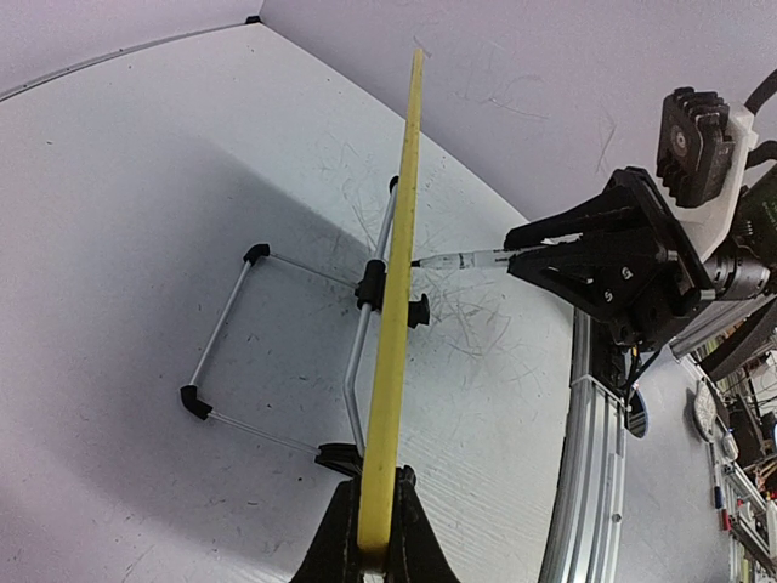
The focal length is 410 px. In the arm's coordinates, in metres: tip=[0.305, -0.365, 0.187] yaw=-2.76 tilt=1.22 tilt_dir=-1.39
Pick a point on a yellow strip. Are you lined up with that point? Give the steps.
Yellow strip: pixel (376, 503)
Where the gripper would land, going straight down: (239, 538)
Error right in the picture ≈ -0.013 m (measured in the arm's xy plane; from this camera angle, the point appears right of the landing spot)
Error up in the picture ≈ -0.008 m (measured in the arm's xy plane; from this camera angle, the point appears above the landing spot)
Picture right, in the arm's axes = (cos(yaw), sin(yaw)) = (cos(-2.76), sin(-2.76)) = (-0.928, -0.372)
Picture up, in the arm's axes = (-sin(yaw), cos(yaw)) = (0.372, -0.928)
Move = error right * picture right + error up * picture up = -0.013 * (-0.928, -0.372) + (-0.008) * (0.372, -0.928) = (0.009, 0.012) m
New position = tip + move = (0.305, -0.365) + (0.009, 0.012) = (0.314, -0.353) m
Length of the move = sqrt(0.009^2 + 0.012^2) = 0.015 m
Lined up (within 0.02 m)? 0.015 < 0.02, so yes
